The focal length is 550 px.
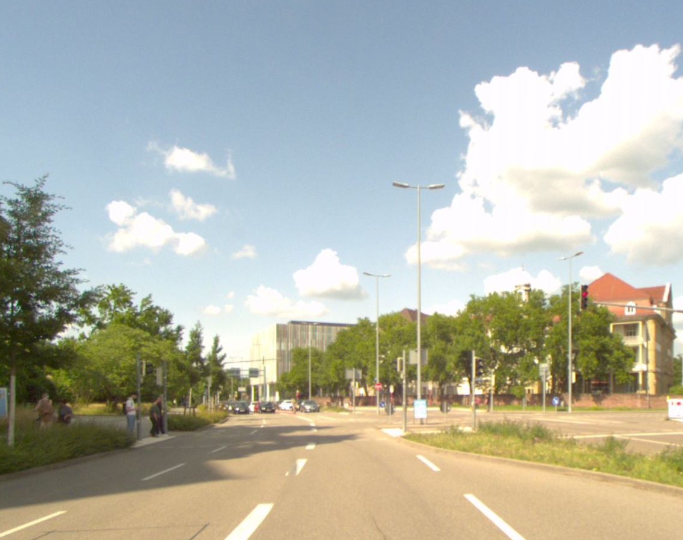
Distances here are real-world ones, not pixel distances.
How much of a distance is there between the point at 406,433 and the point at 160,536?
54.3ft

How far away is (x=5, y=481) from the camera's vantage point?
452 inches

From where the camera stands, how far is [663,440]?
55.6 ft

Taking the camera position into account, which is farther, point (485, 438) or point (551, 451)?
point (485, 438)

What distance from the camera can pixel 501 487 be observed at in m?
8.86

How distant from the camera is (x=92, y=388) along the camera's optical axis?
57172 millimetres

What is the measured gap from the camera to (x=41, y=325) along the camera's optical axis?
13836 mm

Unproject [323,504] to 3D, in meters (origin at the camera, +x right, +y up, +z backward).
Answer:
(-0.28, -3.68, -8.22)

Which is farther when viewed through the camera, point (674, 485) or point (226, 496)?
point (226, 496)

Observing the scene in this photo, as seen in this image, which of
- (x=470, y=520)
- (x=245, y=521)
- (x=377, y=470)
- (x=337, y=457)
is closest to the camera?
(x=470, y=520)

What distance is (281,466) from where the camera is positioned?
43.7ft

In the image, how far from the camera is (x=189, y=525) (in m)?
7.17

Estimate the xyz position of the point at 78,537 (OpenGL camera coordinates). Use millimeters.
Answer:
(-3379, -3404, -6788)

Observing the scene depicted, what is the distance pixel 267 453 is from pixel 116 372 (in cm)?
3491

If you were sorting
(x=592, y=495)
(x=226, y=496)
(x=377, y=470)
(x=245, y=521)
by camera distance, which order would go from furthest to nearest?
(x=377, y=470), (x=226, y=496), (x=592, y=495), (x=245, y=521)

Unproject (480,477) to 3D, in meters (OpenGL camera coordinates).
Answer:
(2.77, -3.99, -10.00)

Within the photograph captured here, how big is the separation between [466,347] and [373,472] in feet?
200

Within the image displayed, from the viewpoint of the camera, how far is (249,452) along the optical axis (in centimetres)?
1706

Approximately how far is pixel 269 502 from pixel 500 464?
546 centimetres

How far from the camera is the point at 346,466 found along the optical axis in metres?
12.6

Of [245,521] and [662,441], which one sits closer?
[245,521]

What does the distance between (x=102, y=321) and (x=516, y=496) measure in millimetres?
65419

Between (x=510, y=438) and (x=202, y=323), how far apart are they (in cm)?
2163
